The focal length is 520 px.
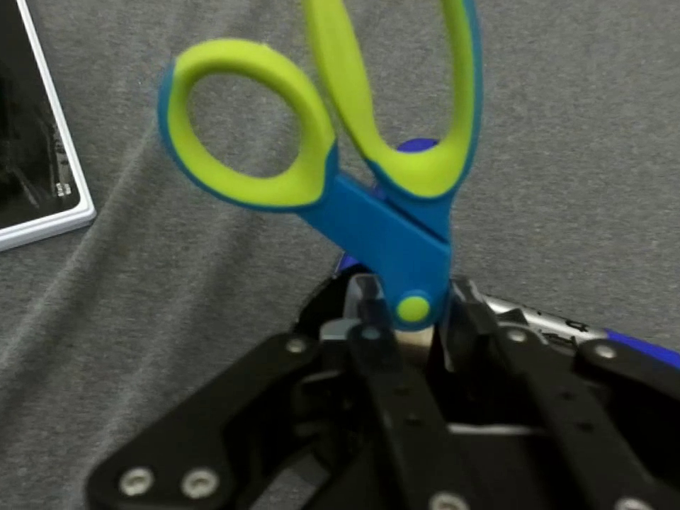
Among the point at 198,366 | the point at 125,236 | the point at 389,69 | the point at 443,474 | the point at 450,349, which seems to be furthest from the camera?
the point at 389,69

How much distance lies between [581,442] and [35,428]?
238mm

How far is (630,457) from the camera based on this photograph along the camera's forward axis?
0.265 ft

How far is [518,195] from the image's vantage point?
13.66 inches

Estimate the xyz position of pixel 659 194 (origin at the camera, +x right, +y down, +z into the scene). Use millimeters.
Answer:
(223, -42, 371)

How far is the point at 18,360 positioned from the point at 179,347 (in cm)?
7.4

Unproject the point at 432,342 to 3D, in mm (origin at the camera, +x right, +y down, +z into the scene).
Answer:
(30, 28, 169)

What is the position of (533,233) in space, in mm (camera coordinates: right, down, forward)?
(124, -14, 337)

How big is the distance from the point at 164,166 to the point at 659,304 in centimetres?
31.6

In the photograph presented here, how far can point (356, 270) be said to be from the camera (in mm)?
184

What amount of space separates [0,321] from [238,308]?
0.115 meters

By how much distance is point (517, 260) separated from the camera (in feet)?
1.071

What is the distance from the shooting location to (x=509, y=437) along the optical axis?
0.096 m

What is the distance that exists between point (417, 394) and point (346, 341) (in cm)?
3.1

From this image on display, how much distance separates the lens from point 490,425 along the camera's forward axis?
0.128m

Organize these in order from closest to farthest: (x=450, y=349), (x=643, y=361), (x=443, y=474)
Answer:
(x=443, y=474) → (x=643, y=361) → (x=450, y=349)

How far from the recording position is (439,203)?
14.5 cm

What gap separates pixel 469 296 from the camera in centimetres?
15.4

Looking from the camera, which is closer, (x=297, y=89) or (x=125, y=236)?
(x=297, y=89)

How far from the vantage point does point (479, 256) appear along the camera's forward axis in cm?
32.2

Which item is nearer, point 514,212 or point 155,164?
point 155,164

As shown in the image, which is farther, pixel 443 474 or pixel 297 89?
pixel 297 89

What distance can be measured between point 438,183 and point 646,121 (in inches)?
13.30
